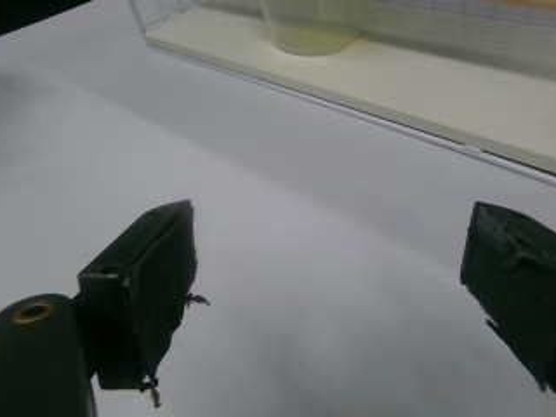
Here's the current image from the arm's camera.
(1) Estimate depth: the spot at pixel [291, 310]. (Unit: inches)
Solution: I'd say 6.8 inches.
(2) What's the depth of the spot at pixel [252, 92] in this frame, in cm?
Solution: The camera is 30.9 centimeters from the spot at pixel [252, 92].
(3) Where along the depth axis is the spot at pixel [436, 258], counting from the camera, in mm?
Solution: That's 180 millimeters.
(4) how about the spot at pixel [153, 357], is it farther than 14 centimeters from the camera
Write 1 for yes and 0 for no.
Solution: 0
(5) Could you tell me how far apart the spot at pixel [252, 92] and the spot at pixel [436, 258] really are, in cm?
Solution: I get 20.1 centimeters.
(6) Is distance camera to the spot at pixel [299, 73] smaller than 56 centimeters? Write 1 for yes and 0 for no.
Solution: 1
